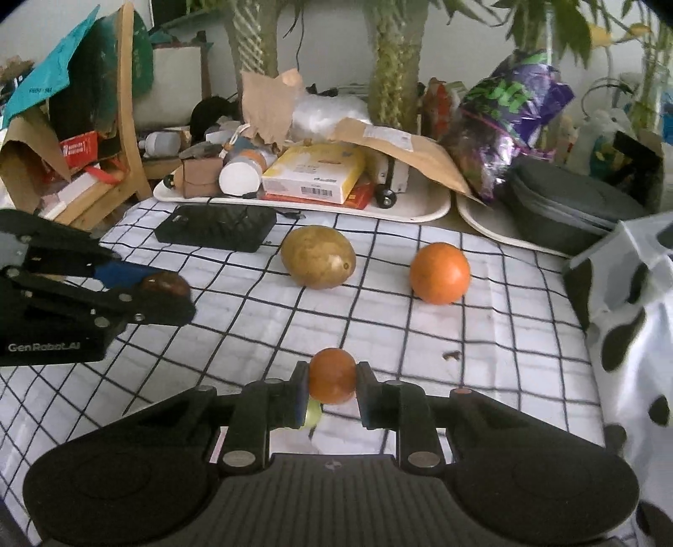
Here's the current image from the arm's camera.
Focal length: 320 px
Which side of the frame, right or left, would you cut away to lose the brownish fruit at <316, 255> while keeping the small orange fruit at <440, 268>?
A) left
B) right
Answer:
A
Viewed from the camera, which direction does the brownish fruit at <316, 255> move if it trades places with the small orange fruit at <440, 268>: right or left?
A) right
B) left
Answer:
A
